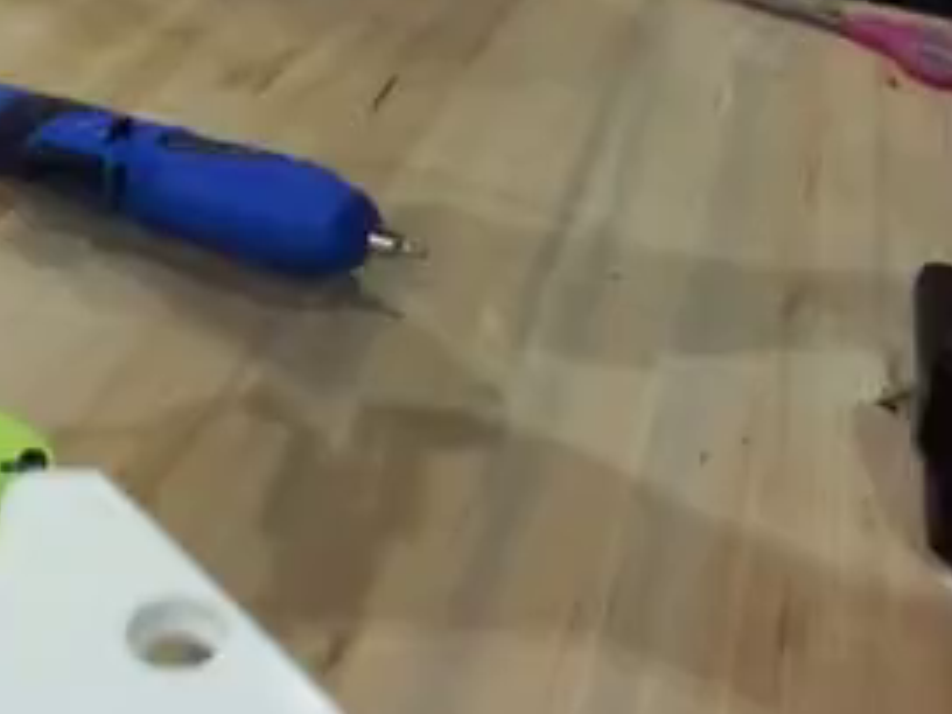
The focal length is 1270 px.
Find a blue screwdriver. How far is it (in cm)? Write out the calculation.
Location: (246, 201)
Edges: (162, 229), (190, 135)
Size in the image = √((190 - 162)² + (229 - 135)²) = 98 px
Physical size ≈ 4.0 cm
Depth = focal length × physical size / size in the image = 1270 × 4.0 / 98 = 51.8 cm
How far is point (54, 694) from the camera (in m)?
0.104
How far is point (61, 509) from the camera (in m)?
0.128
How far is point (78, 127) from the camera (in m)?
0.540
